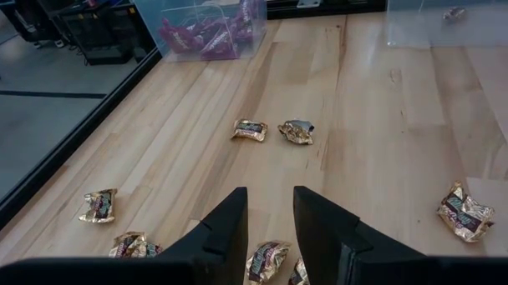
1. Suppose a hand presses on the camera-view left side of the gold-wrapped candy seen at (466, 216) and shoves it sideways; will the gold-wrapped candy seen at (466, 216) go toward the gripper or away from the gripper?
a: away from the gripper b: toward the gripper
a
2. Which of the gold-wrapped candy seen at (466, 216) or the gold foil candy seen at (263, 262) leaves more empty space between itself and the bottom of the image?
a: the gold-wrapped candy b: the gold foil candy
a
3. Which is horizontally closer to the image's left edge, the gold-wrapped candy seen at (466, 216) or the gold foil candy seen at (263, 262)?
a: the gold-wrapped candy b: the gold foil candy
b
